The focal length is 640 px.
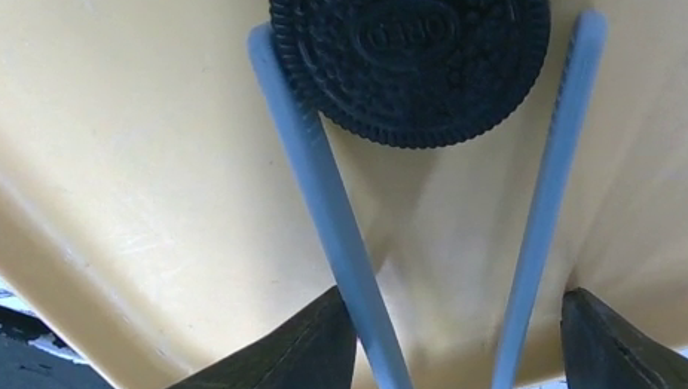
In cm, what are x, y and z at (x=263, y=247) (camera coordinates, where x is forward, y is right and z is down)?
(15.4, -1.8, 1.2)

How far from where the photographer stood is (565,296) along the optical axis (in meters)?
0.14

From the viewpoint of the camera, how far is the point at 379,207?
0.14m

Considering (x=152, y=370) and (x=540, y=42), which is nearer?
(x=540, y=42)

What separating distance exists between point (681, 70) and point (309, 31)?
6.6cm

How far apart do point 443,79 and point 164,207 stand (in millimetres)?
78

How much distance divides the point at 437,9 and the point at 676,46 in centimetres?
4.6

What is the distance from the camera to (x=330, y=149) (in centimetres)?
12.5

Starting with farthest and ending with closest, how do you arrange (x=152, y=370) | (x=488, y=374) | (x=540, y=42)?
(x=152, y=370) → (x=488, y=374) → (x=540, y=42)

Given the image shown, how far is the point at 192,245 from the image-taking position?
6.25 inches

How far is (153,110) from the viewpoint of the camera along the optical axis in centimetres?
14.0

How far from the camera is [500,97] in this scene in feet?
0.34

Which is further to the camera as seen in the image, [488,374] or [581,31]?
[488,374]

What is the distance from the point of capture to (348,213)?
0.13 meters

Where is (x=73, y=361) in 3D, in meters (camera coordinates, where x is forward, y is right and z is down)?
(0.196, -0.075, 0.048)

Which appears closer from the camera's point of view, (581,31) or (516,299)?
(581,31)

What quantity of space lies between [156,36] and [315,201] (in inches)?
1.69

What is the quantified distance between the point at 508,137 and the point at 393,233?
1.37 inches

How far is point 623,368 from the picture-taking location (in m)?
0.09

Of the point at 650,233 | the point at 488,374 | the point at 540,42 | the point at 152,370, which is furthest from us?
the point at 152,370

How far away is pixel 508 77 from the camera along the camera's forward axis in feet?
0.33

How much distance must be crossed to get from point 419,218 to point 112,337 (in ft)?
0.28

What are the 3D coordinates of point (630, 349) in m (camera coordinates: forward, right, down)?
(0.093, 0.045, 0.024)
